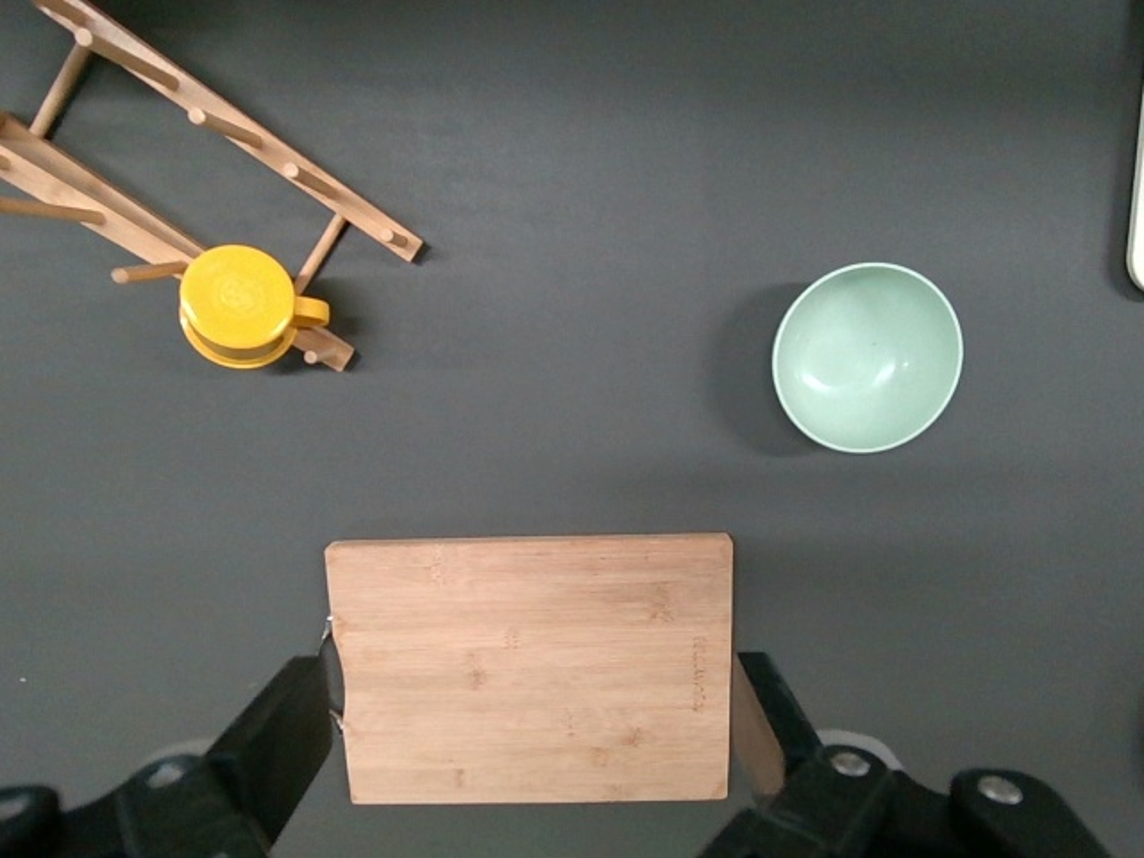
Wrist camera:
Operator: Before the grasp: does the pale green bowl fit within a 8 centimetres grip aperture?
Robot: no
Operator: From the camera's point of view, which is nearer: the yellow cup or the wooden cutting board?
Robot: the yellow cup
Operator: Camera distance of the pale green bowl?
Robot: 52 centimetres
